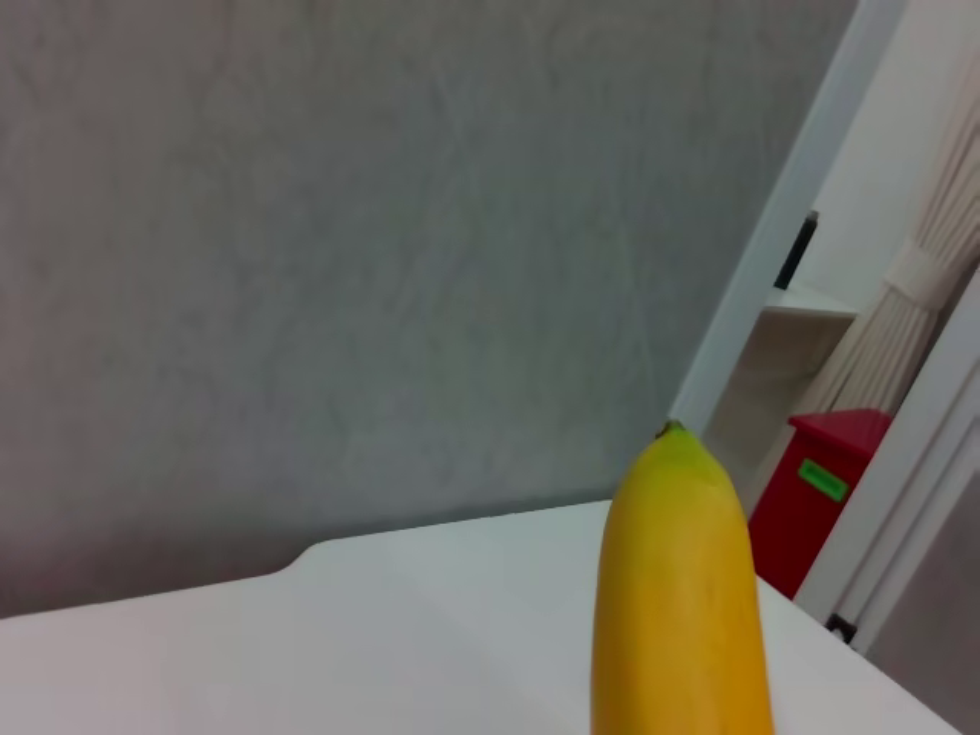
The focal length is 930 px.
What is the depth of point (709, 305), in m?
0.782
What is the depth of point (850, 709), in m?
0.637
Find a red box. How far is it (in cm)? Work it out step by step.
Pixel: (829, 455)
Opposite edges: (775, 471), (843, 509)
Size in the image = √((843 − 775)² + (509 − 471)²) = 78 px
Real size ≈ 14.0 cm
Depth = focal length × real size / size in the image = 930 × 14.0 / 78 = 166.9 cm
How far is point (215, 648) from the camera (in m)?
0.494
